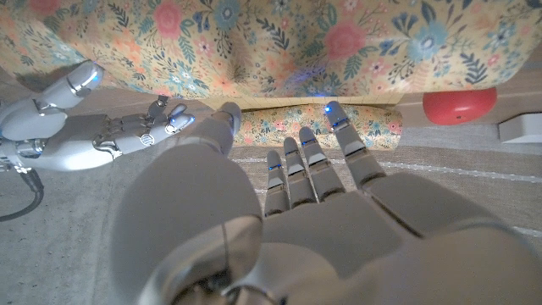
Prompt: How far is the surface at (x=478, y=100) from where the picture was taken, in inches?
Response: 9.9 in

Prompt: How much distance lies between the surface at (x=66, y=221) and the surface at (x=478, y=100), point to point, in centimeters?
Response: 111.8 cm

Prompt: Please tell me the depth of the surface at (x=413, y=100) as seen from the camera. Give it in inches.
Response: 14.5 in

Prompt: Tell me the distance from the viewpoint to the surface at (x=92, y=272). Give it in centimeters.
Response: 74.4 cm

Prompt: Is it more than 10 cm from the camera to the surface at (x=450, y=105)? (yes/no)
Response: yes

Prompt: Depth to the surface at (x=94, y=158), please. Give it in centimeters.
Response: 23.7 cm

